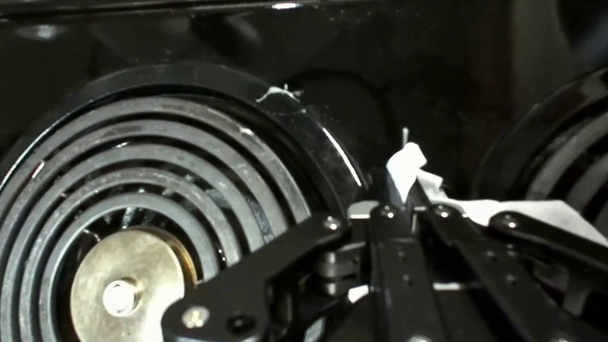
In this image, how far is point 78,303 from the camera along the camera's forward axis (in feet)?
0.67

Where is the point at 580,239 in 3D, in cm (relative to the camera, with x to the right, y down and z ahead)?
(7.7, 1.9, 11.1)

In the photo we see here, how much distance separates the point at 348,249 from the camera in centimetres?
12.1

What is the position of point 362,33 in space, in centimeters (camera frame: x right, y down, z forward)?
(2.8, -6.6, 19.1)

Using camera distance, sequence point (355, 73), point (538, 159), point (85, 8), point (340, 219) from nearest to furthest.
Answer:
1. point (340, 219)
2. point (538, 159)
3. point (355, 73)
4. point (85, 8)

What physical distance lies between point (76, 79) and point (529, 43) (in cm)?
23.4

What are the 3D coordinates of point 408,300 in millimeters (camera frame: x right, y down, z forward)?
(21, 26, 81)

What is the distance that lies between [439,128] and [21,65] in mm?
244

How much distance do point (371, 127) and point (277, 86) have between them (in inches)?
2.02

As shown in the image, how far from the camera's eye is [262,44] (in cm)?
20.6

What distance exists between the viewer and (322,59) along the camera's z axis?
19.5 cm

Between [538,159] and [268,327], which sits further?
[538,159]

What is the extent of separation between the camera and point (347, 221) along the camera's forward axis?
13.0 centimetres

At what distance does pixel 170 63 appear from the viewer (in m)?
0.22

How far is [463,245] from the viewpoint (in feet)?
0.35

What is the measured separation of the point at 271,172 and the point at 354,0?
9.2 cm

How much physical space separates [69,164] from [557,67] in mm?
237

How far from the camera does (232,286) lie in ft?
0.32

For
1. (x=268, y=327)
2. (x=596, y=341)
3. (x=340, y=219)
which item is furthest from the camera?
(x=340, y=219)

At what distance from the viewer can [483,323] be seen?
85mm

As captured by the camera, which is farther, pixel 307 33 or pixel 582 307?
pixel 307 33

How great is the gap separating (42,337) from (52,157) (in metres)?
0.09

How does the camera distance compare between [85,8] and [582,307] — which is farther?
[85,8]
